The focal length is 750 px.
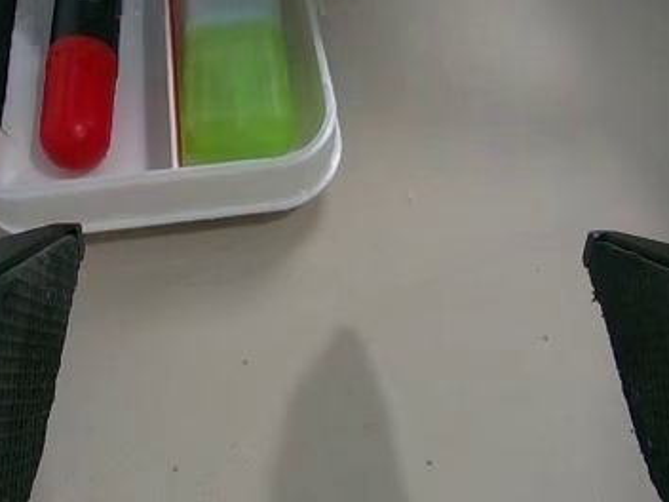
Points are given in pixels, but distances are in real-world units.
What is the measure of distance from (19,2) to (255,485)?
0.461 ft

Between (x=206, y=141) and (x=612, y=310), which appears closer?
(x=612, y=310)

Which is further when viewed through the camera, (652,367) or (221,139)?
(221,139)

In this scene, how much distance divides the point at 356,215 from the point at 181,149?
0.044 meters

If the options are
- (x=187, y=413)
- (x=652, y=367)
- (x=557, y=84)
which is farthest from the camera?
(x=557, y=84)

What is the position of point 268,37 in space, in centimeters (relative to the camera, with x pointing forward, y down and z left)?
(18.0, -5.2, 1.6)

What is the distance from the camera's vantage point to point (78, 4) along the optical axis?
0.182 meters

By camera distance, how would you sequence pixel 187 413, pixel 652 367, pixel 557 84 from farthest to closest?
1. pixel 557 84
2. pixel 187 413
3. pixel 652 367

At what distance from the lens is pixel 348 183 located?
0.596 feet

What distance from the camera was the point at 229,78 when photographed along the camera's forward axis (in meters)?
0.171

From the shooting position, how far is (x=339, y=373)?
0.512ft

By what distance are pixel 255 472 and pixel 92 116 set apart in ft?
0.288

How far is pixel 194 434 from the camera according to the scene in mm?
149

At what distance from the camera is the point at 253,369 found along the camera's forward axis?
0.513 ft

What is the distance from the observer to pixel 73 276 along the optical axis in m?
0.098

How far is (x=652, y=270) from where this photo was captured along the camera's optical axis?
0.089m

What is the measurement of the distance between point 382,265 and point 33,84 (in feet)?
0.325

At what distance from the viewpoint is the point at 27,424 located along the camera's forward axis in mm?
81

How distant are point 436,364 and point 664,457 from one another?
0.071 metres

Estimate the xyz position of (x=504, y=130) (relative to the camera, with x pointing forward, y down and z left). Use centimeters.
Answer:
(19.0, -3.1, -4.2)

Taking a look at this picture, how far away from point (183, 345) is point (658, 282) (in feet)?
0.330

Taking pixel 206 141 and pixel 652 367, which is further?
pixel 206 141

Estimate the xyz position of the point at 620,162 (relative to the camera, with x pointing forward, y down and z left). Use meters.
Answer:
(0.183, -0.021, -0.068)
